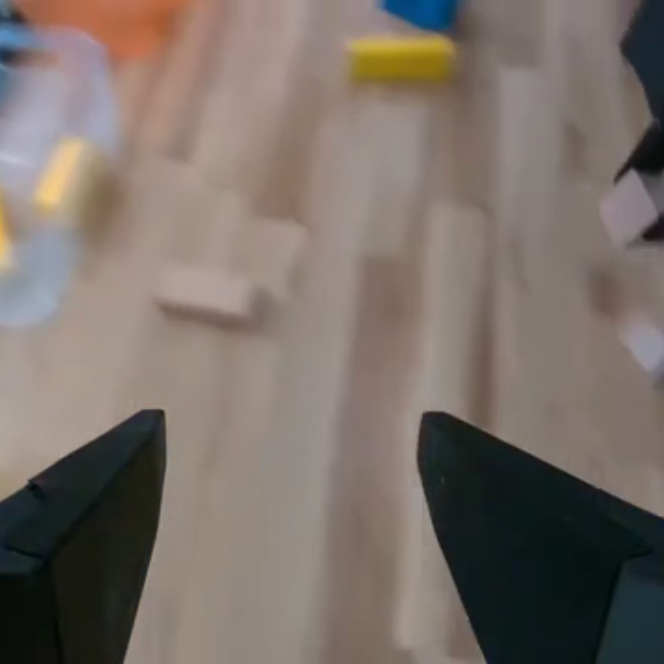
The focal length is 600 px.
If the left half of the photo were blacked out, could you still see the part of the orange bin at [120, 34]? no
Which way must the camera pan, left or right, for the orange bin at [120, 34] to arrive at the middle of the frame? left
